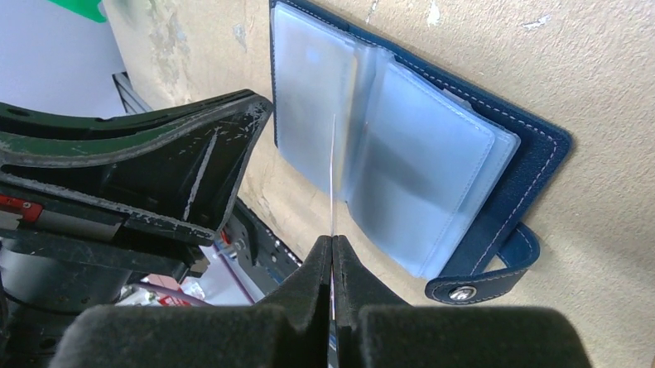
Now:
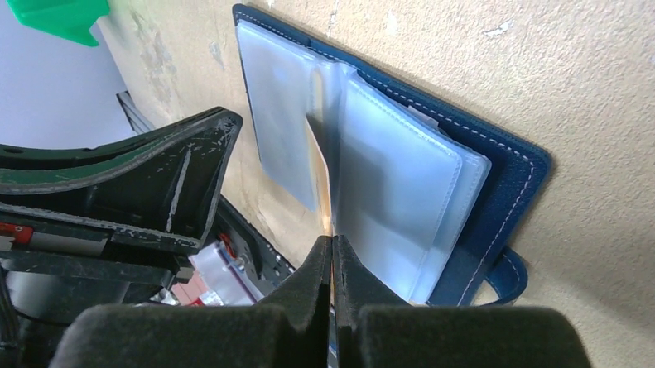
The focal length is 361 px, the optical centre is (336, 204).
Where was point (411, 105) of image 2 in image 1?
[446, 88]
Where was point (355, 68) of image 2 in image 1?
[393, 53]
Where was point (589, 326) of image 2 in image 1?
[591, 294]
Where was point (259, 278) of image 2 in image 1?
[253, 264]
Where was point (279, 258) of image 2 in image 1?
[278, 243]
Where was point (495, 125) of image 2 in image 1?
[523, 109]
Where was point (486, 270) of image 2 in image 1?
[499, 245]
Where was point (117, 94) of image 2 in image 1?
[114, 75]
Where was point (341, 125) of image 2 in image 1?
[372, 107]
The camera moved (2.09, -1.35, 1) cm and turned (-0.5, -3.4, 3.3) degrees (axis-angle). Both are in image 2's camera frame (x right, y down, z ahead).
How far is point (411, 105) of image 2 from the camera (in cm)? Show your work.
Match in image 1: (446, 88)
Lens distortion: small
With the camera's turn undone = (446, 88) rotated by (0.5, 3.4, -3.3) degrees = (463, 75)
Parallax in x = 463 - 411 = 52 px
Pixels from centre = 463 - 336 = 127 px
Depth = (focal length * move right - pixels from centre * move ahead) / parallax = (361 * 2.09 - 127 * 1) / 52 = (754.49 - 127) / 52 = 627.49 / 52 = 12.1 cm
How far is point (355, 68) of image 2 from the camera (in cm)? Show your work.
Match in image 1: (393, 53)
Lens distortion: small
With the camera's turn undone = (393, 53) rotated by (0.5, 3.4, -3.3) degrees = (406, 44)
Parallax in x = 406 - 355 = 51 px
Pixels from centre = 406 - 336 = 70 px
Depth = (focal length * move right - pixels from centre * move ahead) / parallax = (361 * 2.09 - 70 * 1) / 51 = (754.49 - 70) / 51 = 684.49 / 51 = 13.4 cm
